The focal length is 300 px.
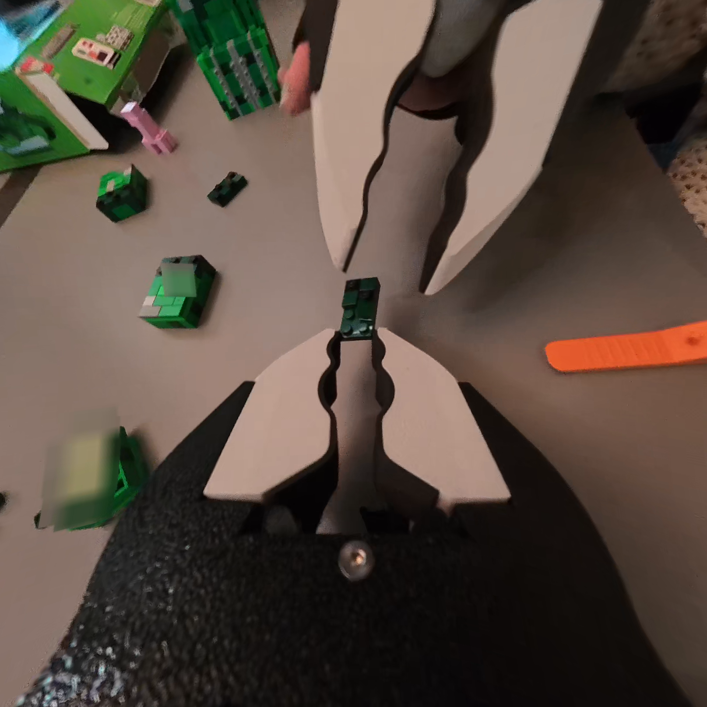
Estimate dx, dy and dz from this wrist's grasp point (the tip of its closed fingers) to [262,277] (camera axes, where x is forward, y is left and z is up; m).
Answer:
(0.063, 0.064, 0.044)

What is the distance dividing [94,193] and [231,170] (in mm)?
156

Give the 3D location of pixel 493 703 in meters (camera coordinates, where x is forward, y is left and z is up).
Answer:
(0.037, -0.017, -0.043)

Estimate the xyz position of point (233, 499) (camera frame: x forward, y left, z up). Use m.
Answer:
(0.062, 0.025, -0.031)

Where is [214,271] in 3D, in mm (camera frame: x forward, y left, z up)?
(217, 101, 60)

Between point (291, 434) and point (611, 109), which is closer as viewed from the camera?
point (291, 434)

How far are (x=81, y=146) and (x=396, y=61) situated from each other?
1.363ft

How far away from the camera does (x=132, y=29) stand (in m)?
0.329

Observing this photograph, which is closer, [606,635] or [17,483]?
[606,635]

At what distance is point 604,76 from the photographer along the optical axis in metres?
0.090

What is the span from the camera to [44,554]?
0.156m

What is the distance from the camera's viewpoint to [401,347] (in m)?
0.112

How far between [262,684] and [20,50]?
510 mm

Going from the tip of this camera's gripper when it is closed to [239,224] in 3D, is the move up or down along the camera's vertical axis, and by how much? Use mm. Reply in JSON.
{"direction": "up", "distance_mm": 93}

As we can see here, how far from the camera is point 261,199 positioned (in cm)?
24.3

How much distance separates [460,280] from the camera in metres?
0.174

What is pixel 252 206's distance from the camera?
241mm

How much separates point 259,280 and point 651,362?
217mm

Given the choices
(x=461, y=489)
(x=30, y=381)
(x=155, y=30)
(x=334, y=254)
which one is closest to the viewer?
(x=461, y=489)

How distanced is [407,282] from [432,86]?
9.1 cm

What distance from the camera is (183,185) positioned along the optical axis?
10.76 inches

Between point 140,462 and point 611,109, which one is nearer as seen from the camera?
point 140,462

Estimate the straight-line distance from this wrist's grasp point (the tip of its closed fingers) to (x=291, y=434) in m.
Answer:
0.075

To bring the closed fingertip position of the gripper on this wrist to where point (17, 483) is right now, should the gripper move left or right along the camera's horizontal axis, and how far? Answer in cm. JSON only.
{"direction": "left", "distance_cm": 20.2}

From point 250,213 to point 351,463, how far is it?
8.15 inches

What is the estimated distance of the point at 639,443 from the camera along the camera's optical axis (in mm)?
124

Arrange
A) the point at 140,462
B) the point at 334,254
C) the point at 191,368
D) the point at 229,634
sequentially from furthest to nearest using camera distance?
the point at 191,368 → the point at 140,462 → the point at 334,254 → the point at 229,634
